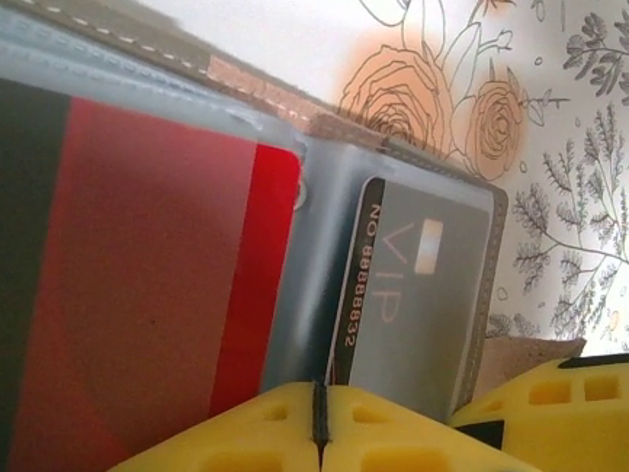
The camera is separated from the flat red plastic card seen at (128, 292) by 0.073 metres.
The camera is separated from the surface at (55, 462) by 0.070 metres.
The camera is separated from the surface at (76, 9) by 0.070 metres.
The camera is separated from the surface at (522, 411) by 0.139 metres.
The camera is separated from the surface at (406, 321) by 0.116 metres.
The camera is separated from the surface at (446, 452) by 0.070 metres.
